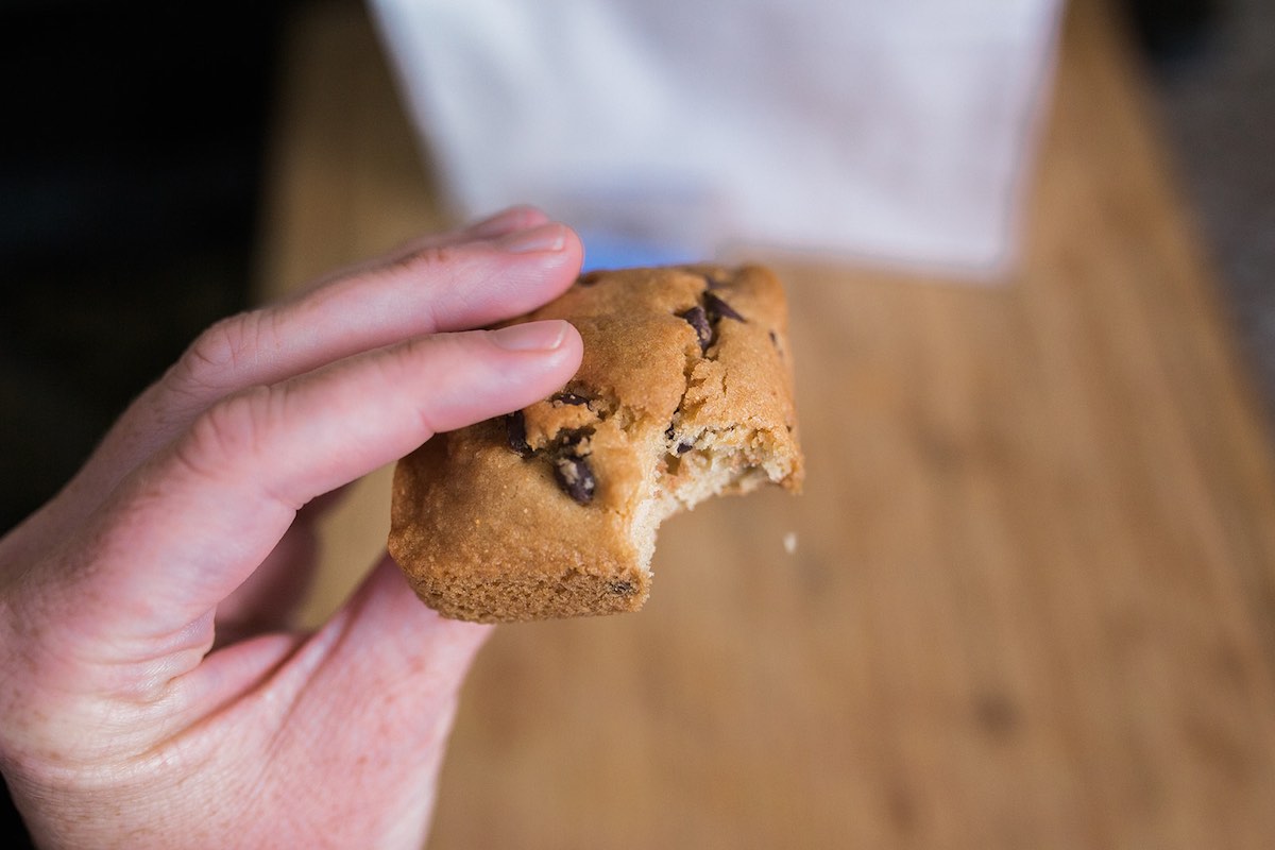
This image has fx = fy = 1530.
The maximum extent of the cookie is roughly 6.0 centimetres.
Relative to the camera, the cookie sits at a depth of 19.4 centimetres.
